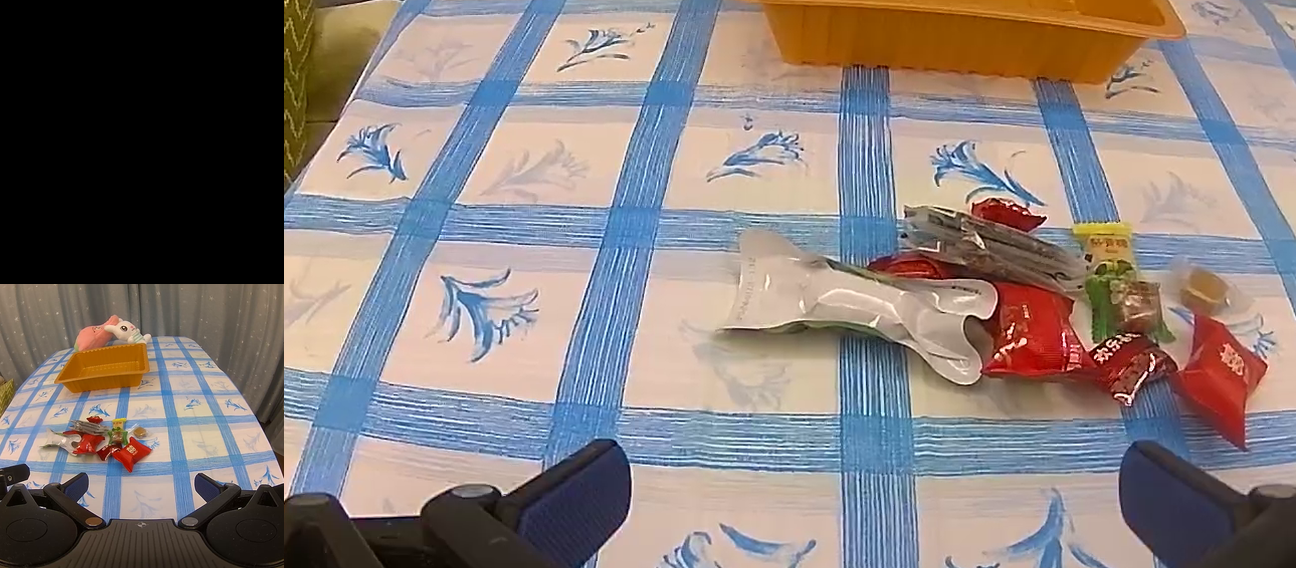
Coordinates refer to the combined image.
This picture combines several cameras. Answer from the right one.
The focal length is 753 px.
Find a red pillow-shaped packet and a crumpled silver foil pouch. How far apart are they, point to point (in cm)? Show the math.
Red pillow-shaped packet: pixel (1031, 339), depth ≈ 28.5 cm
Crumpled silver foil pouch: pixel (857, 314), depth ≈ 30.2 cm
Offset across the image ≈ 6.8 cm
Depth offset = 30.2 - 28.5 = 1.7 cm
Total distance = √(offset across the image² + depth offset²) = √(6.8² + 1.7²) = 7.0 cm
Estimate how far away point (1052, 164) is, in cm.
41.0
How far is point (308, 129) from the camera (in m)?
0.793
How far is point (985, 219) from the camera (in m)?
0.348
